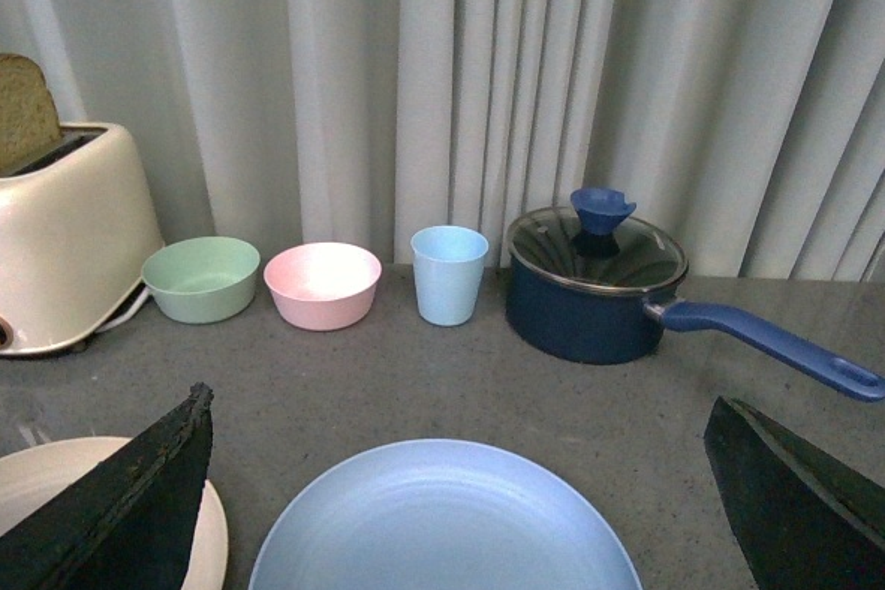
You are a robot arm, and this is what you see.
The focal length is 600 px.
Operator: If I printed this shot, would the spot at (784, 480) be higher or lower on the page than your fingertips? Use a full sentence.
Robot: The spot at (784, 480) is lower in the shot.
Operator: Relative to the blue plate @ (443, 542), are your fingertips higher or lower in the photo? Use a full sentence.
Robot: In the photo, the fingertips appear higher than the blue plate @ (443, 542).
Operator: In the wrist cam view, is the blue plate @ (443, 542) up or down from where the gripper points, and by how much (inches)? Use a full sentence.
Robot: The up/down move of the end effector in its own frame that lines it up with the blue plate @ (443, 542) is 10.6in down.
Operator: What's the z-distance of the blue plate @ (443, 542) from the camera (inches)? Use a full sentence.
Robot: The estimated depth of the blue plate @ (443, 542) from the camera is 15.1in.
